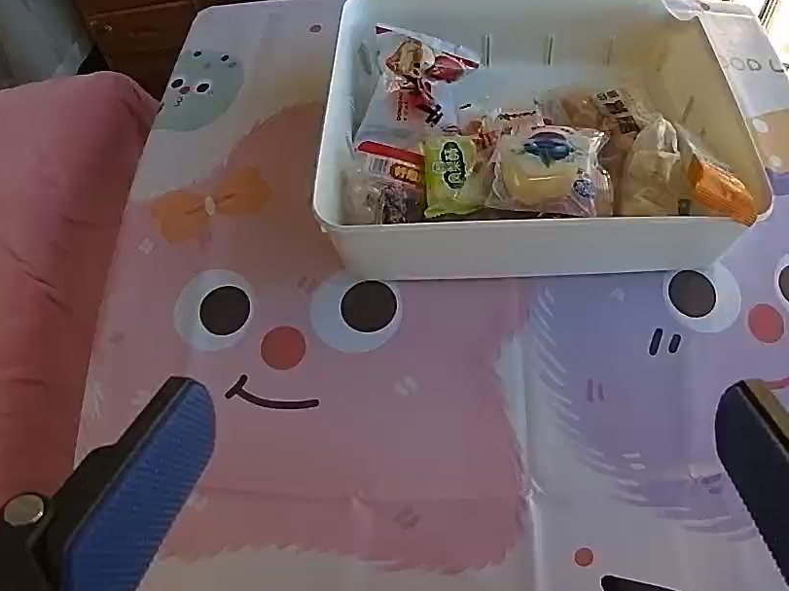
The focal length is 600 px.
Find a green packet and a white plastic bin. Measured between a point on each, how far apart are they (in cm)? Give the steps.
Green packet: at (453, 176), depth ≈ 42.3 cm
White plastic bin: at (540, 40), depth ≈ 53.8 cm
Offset in the image plane ≈ 15.7 cm
Depth offset = 53.8 - 42.3 = 11.5 cm
Total distance = sqrt(offset in the image plane^2 + depth offset^2) = sqrt(15.7^2 + 11.5^2) = 19.5 cm
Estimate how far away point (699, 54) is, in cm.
47.9
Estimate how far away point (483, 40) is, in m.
0.538
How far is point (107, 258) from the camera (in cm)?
69.5
